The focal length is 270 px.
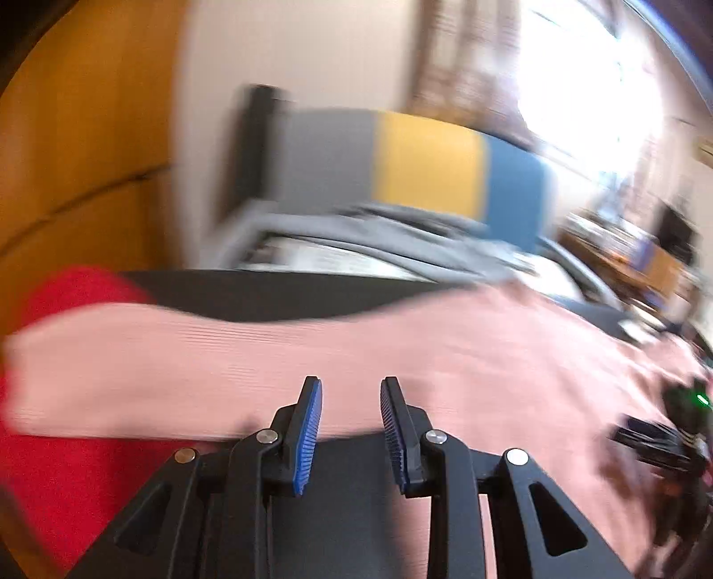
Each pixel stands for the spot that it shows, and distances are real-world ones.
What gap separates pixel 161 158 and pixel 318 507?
124.8 cm

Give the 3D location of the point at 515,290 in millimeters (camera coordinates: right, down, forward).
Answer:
(302, -35, 438)

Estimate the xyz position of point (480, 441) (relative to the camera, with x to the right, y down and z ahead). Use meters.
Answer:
(0.119, 0.121, 0.210)

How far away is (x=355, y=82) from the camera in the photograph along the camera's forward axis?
2.715ft

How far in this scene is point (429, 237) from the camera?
77.8 centimetres

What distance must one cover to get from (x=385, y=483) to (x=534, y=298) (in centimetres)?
43.1

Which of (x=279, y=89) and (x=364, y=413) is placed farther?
(x=279, y=89)

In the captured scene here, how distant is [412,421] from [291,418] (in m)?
0.042

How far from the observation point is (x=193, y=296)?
1.210ft

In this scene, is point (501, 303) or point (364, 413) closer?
point (364, 413)

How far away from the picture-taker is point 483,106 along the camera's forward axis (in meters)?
0.745

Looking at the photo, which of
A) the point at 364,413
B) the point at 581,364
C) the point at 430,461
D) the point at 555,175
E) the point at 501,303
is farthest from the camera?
the point at 555,175

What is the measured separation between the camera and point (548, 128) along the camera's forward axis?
924 millimetres

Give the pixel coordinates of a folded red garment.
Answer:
(66,481)

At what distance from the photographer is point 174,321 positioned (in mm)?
317

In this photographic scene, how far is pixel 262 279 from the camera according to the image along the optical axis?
1.393 feet

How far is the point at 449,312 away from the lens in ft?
1.200

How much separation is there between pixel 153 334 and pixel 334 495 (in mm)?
294
